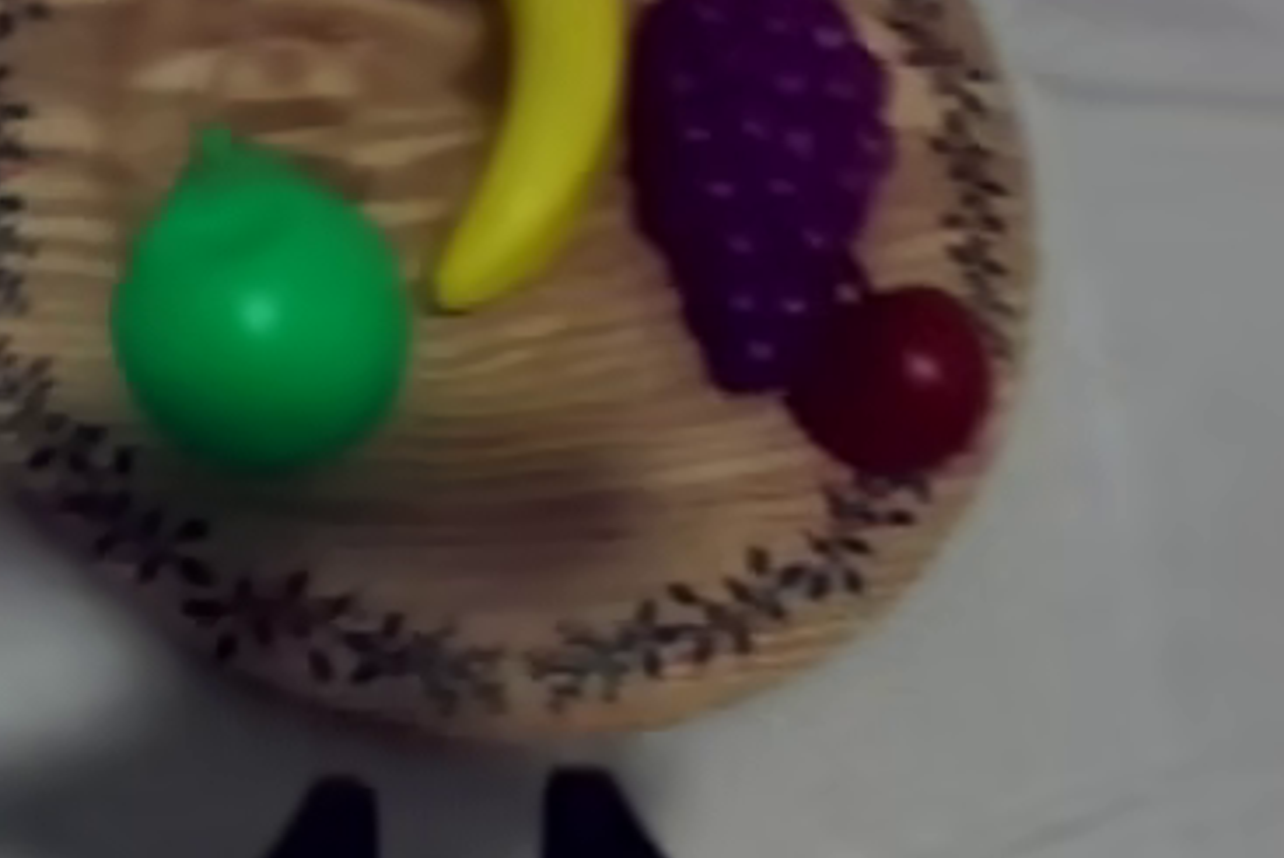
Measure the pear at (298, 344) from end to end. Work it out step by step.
Physical size ≈ 6.5 cm
Edges: (133, 238), (392, 405)
Size in pixels = √((392 − 133)² + (405 − 238)²) = 308 px
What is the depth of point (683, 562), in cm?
32.7
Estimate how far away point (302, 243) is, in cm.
26.6
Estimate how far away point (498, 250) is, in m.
0.309
